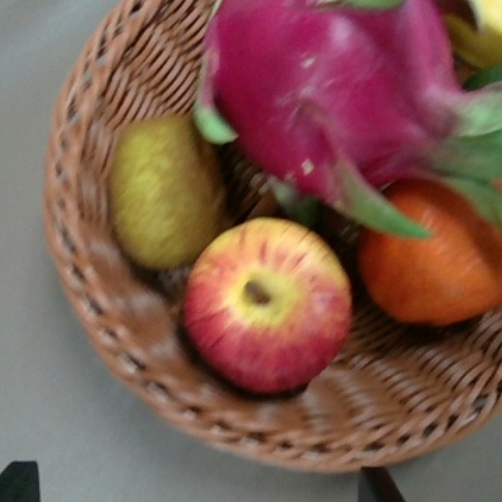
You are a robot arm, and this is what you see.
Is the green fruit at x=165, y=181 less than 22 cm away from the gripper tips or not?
yep
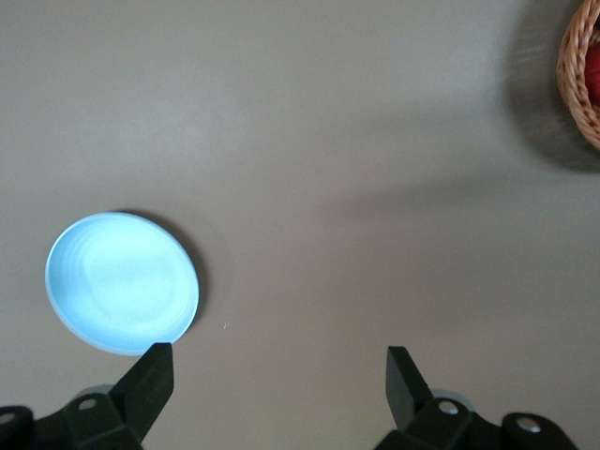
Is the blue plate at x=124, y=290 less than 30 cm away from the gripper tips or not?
nope
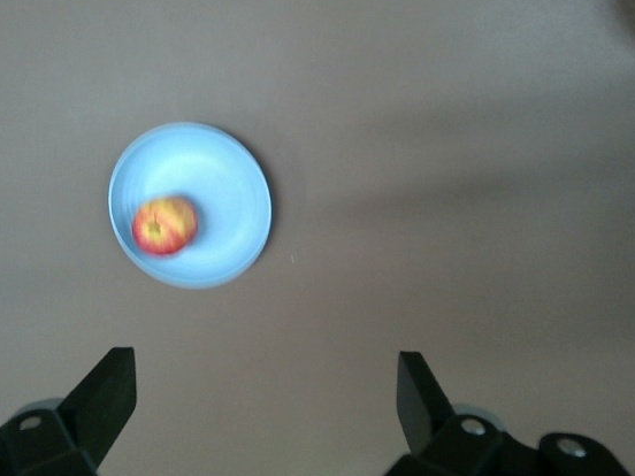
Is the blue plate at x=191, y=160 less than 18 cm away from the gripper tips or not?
nope
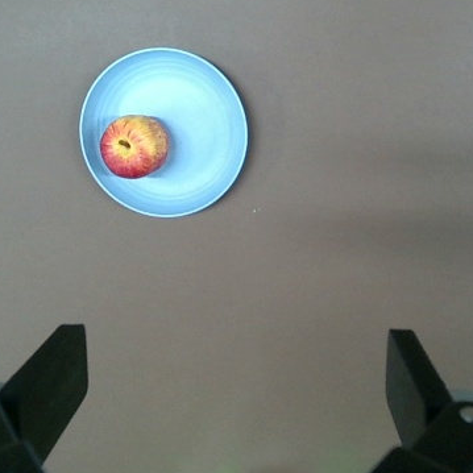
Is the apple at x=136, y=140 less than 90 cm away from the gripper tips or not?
yep
